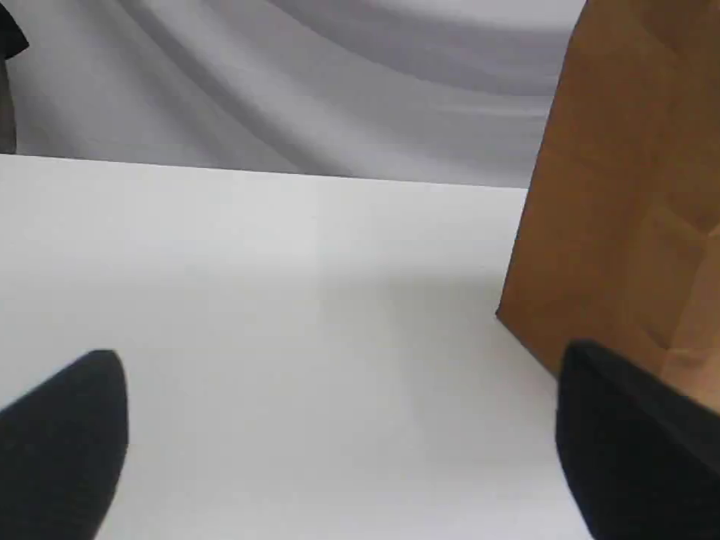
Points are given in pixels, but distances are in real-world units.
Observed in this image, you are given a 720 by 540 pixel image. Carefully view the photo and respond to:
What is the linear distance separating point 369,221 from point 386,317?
5.94 inches

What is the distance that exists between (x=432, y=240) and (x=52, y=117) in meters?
0.91

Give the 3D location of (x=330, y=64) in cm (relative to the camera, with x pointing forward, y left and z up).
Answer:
(115.5, 5.1, 35.8)

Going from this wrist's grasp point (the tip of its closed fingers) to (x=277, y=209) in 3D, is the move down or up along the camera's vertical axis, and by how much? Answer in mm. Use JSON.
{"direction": "up", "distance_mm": 78}

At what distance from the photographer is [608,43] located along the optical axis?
0.38 m

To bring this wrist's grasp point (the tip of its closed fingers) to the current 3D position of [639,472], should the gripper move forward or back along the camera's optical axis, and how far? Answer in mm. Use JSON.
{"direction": "back", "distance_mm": 25}

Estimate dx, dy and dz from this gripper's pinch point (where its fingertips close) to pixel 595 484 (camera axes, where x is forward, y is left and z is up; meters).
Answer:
(-0.012, -0.040, -0.011)

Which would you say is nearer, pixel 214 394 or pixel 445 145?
pixel 214 394

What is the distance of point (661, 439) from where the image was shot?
0.299ft

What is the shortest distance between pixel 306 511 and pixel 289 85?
3.122 ft

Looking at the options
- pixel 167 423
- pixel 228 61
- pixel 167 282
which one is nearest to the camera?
pixel 167 423

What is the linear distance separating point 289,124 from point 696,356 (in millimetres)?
944

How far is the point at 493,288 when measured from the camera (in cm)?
53.5

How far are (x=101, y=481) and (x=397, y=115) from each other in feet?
3.74

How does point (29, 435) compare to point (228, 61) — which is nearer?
point (29, 435)

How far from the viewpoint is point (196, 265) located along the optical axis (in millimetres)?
521

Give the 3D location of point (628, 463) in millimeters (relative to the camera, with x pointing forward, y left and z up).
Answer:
(100, -38, -27)

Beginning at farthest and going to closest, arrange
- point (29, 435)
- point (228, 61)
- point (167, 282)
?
point (228, 61) > point (167, 282) > point (29, 435)

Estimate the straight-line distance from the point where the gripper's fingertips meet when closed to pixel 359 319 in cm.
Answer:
35.8

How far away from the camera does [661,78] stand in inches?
13.90

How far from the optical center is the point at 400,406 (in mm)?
408

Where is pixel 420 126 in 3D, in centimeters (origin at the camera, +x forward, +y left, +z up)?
(121.0, -10.9, 25.9)

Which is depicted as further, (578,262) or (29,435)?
(578,262)

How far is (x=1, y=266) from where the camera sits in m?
0.49

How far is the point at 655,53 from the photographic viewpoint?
355 millimetres

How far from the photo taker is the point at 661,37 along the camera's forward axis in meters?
0.35

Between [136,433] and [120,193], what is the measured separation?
0.31 metres
